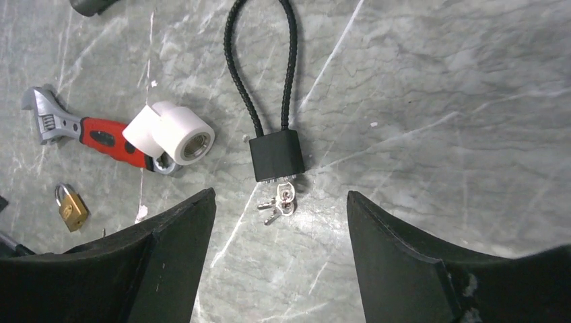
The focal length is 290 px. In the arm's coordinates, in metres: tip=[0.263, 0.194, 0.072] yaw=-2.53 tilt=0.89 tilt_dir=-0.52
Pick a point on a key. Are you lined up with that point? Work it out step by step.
Key: pixel (284, 196)
Going straight down, the gripper lands at: (324, 180)
Offset right in the picture ≈ -0.026 m
Offset up in the picture ≈ -0.012 m
Picture right, in the arm's axes = (cos(yaw), sin(yaw)) = (cos(-2.53), sin(-2.53)) = (-0.819, -0.574)
Picture up, in the arm's axes = (-sin(yaw), cos(yaw)) = (0.574, -0.819)
Move = offset right × picture right + offset up × picture up = -0.026 × (-0.819, -0.574) + (-0.012) × (0.574, -0.819) = (0.014, 0.025) m
Target = tip + move = (0.263, 0.194) + (0.014, 0.025) = (0.277, 0.219) m
Distance to move = √(0.014² + 0.025²) = 0.029 m
Lined up (within 0.02 m)? 0.029 ≥ 0.02, so no
